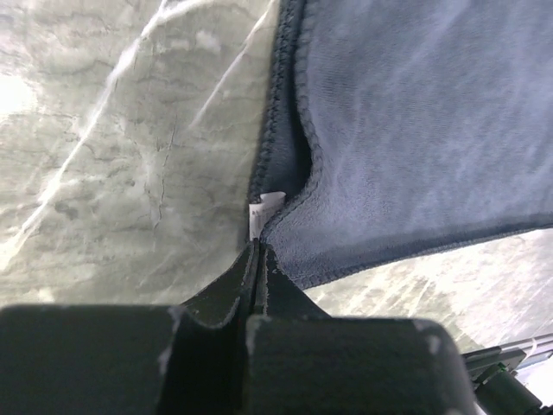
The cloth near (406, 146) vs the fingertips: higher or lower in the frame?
higher
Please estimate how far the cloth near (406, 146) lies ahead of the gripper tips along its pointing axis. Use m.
0.062
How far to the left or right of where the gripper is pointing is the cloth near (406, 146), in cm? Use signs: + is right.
+7.6
